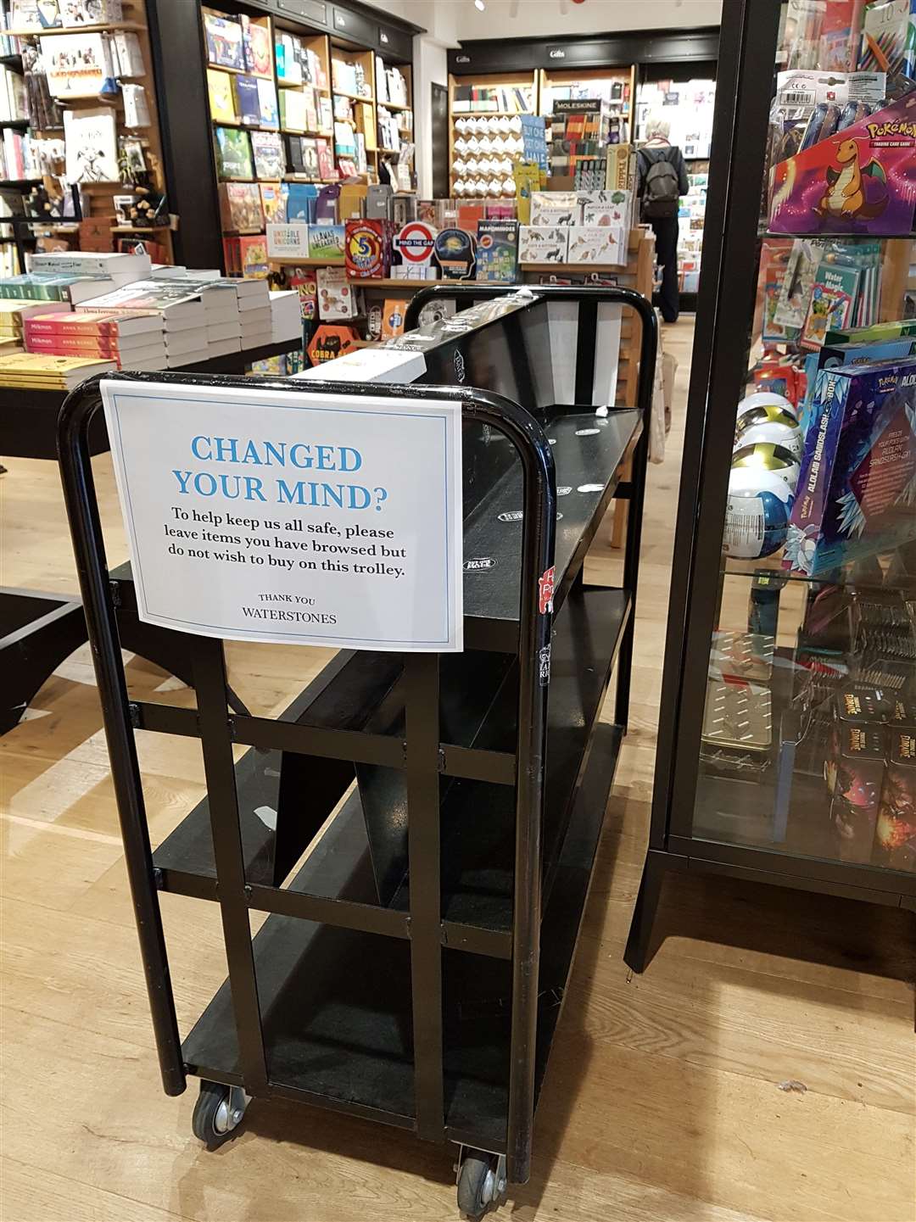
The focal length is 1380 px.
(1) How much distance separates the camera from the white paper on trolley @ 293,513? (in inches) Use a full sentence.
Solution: The camera sees the white paper on trolley @ 293,513 at a depth of 72.1 inches.
